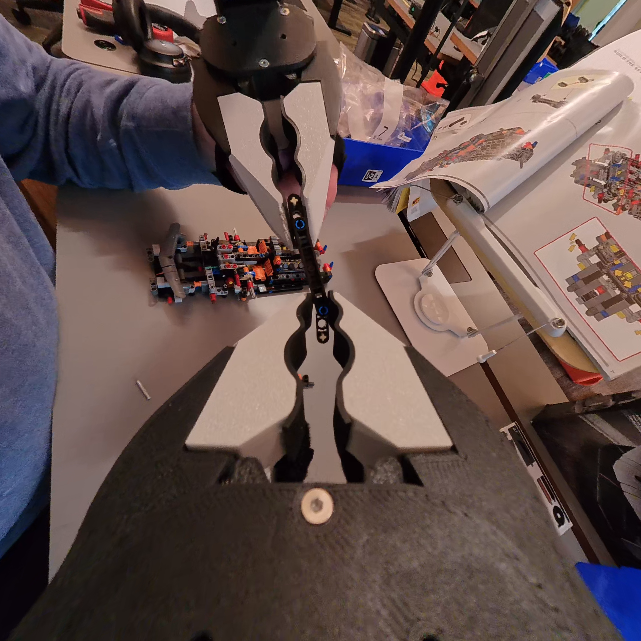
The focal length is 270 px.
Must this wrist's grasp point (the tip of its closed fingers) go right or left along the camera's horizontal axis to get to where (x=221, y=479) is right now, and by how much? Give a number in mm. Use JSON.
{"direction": "left", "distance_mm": 22}

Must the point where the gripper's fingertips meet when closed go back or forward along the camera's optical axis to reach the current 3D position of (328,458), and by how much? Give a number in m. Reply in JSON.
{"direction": "forward", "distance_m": 0.170}

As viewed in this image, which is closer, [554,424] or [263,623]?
[263,623]

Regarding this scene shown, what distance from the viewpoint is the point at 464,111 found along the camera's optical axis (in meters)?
0.427

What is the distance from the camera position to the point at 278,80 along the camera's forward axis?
171mm

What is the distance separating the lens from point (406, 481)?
6.0cm

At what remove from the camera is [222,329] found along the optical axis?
35.0 centimetres

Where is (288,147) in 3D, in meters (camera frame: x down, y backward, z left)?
(-0.132, -0.204, 0.024)

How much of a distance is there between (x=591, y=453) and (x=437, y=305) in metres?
0.304

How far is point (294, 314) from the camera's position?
11.2 cm

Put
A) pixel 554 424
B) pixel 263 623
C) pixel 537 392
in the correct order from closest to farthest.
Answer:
pixel 263 623
pixel 554 424
pixel 537 392

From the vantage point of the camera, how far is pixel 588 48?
268.1 centimetres

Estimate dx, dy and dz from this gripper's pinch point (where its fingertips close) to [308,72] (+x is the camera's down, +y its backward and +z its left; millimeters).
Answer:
(-139, -15, 8)

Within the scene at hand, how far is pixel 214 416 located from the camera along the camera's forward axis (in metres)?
0.069

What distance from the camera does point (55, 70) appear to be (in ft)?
0.936

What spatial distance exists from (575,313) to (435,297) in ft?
0.705

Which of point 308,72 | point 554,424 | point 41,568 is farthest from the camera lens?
point 554,424

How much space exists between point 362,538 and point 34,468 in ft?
1.084

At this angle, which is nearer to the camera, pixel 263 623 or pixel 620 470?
pixel 263 623

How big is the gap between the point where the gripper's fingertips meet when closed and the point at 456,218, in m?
0.305

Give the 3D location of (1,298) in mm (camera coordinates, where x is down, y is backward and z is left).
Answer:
(-18, -225, 267)

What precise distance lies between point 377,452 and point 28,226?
39.9cm

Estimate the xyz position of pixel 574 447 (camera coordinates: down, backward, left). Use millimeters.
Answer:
(195, -411, -388)

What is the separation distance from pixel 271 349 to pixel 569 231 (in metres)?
0.385

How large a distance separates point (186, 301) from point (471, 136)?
0.426 m

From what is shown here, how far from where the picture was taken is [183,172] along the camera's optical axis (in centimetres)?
30.7
